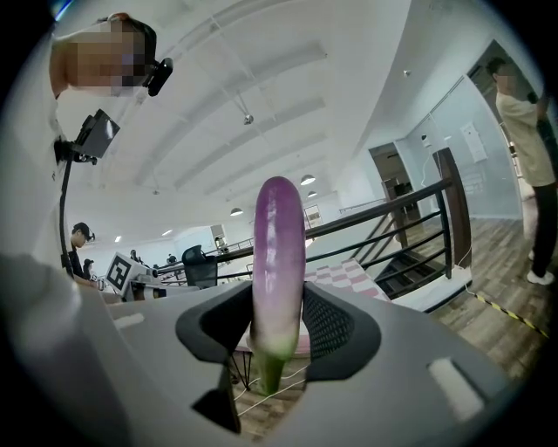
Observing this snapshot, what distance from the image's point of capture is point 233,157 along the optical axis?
3.834 metres

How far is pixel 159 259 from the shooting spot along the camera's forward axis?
17.163 ft

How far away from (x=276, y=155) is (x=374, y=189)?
329.6cm

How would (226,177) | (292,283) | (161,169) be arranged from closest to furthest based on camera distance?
(292,283), (161,169), (226,177)

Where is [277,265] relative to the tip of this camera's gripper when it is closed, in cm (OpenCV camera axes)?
(0.5, -1.7, -0.5)

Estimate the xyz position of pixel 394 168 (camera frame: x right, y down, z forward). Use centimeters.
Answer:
(329.0, -149.2, 292.6)

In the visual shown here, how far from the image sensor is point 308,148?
444.7 cm

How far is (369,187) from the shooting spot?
3025 millimetres

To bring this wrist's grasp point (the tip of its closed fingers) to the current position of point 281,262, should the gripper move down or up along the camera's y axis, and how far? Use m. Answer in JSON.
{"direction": "up", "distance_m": 0.019}

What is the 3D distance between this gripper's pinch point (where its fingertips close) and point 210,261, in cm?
126.2

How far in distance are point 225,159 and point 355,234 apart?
4099 millimetres

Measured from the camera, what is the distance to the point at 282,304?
0.314 feet

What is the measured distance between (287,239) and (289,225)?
1.2 cm

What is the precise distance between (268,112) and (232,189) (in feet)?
12.164

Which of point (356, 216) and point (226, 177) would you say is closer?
point (356, 216)

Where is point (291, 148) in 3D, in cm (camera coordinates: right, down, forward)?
(41.6, -248.8, 426.9)

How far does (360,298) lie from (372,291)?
1.857 ft

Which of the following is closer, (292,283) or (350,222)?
(292,283)

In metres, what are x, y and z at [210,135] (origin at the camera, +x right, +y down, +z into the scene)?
(-1.709, -2.086, 2.717)

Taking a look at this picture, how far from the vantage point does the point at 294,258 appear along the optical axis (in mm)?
104

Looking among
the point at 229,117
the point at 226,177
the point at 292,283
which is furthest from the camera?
the point at 226,177

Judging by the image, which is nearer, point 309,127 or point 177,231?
point 309,127

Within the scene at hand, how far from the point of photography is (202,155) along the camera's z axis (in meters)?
3.279

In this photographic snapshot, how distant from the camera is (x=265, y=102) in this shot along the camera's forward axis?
2.364 m

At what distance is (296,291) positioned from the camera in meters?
0.100

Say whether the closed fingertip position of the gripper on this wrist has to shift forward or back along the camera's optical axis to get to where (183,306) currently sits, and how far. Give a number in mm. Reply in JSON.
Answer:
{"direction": "back", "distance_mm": 48}

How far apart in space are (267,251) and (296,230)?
30mm
